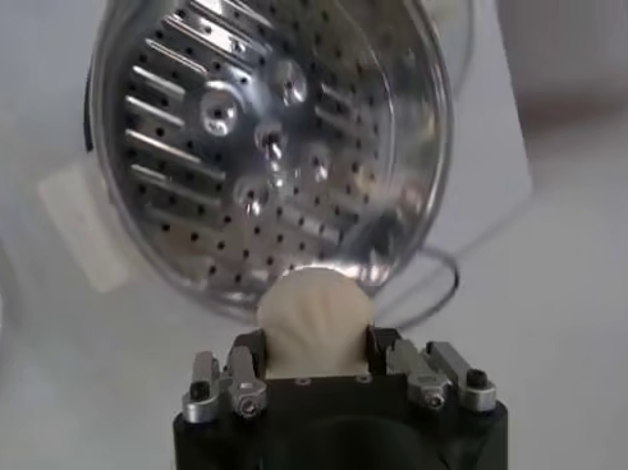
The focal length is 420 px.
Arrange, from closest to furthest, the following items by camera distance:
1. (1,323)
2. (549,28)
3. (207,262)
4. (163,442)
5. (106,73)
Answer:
(106,73)
(207,262)
(1,323)
(163,442)
(549,28)

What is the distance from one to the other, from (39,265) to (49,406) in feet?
0.518

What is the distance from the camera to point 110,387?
474mm

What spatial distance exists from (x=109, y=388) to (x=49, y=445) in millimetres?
82

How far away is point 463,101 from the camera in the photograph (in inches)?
27.19

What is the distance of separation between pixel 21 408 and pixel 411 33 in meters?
0.539

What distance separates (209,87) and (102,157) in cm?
12.6

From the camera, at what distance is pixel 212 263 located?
14.32 inches

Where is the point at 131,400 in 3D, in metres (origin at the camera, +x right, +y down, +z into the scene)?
(-0.219, 0.198, 0.488)

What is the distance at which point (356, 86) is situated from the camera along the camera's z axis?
0.419 m

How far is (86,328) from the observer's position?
1.486ft

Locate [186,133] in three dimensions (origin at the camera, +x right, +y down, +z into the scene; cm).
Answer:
(-10.4, -8.2, 33.8)

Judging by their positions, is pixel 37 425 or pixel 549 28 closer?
pixel 37 425

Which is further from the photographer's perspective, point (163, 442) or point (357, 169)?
point (163, 442)

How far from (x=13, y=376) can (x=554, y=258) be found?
27.27 inches

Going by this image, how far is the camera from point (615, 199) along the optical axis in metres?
0.703

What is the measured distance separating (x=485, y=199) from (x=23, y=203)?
680 millimetres

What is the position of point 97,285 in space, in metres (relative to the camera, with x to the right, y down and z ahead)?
(-0.145, 0.034, 0.275)

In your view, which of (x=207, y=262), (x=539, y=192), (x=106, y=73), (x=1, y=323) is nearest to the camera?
(x=106, y=73)

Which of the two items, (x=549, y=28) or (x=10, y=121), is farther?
(x=549, y=28)

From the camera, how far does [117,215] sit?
265mm

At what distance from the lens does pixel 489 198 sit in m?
0.752

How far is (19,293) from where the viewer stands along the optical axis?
41.5 centimetres
